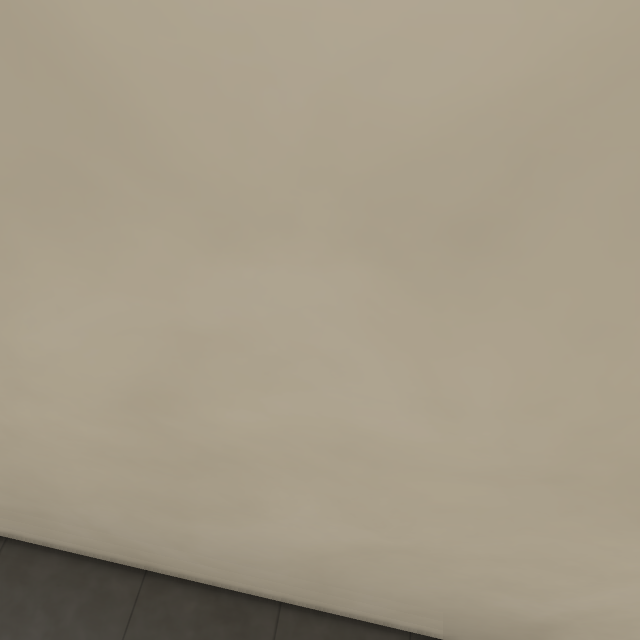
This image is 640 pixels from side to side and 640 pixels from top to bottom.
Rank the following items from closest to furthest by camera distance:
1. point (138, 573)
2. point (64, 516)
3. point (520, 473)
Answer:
point (520, 473) < point (64, 516) < point (138, 573)

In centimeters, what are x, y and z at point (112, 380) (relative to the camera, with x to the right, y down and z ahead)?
(-24.3, 7.1, 67.4)

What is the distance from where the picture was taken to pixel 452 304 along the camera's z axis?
1.616 feet

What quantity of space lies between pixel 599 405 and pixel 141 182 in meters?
0.47

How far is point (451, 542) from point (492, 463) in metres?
0.26

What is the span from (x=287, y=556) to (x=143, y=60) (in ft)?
2.94

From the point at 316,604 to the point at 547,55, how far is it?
1195mm

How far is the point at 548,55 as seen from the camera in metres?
0.33

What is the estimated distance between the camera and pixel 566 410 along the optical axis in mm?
580

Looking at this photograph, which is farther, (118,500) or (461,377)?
(118,500)

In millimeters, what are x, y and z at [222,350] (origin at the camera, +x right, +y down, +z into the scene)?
(-101, 32, 595)

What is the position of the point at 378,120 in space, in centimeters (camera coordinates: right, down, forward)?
(3.8, -13.0, 37.6)

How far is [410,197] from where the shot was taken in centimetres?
41.7

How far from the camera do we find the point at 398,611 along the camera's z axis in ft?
3.88

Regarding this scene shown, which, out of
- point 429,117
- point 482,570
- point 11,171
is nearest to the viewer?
point 429,117

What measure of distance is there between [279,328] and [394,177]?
0.670ft

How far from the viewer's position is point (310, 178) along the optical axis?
41.8cm

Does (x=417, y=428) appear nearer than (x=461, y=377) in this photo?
No

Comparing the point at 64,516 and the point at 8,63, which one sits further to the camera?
the point at 64,516

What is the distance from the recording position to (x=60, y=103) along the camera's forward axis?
15.90 inches

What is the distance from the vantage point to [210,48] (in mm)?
358

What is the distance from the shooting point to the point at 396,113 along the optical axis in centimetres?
37.1

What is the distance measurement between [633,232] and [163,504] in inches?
31.64
